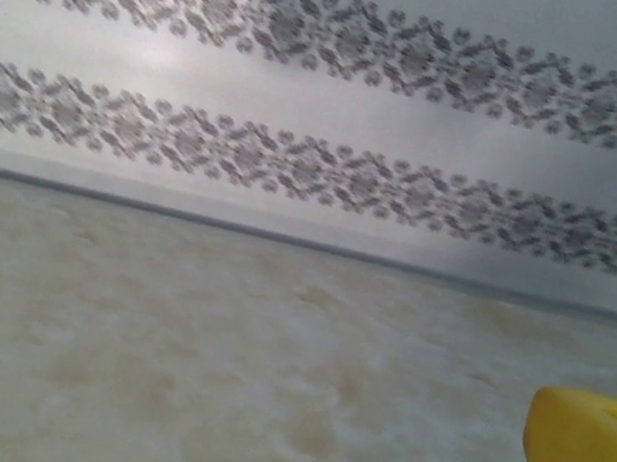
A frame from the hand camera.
Relative to the camera, is the spot at pixel (114, 355) farther off than the spot at pixel (260, 182)?
Answer:
No.
Depth estimate for the spot at pixel (392, 434), please. Tell me briefly.
Answer:
Maybe 424 mm.
Which of the spot at pixel (212, 452) and the spot at pixel (342, 277) is at the greater distance from the camera? Tell me briefly.
Answer:
Looks like the spot at pixel (342, 277).
Going by depth from the camera, is the spot at pixel (490, 417) the nearer one relative to the spot at pixel (522, 177)?
Answer:
Yes.
In three-dimensional space, how far apart are the spot at pixel (490, 417) and the spot at pixel (260, 182)? Tell me briefly.
Answer:
Close to 293 mm.
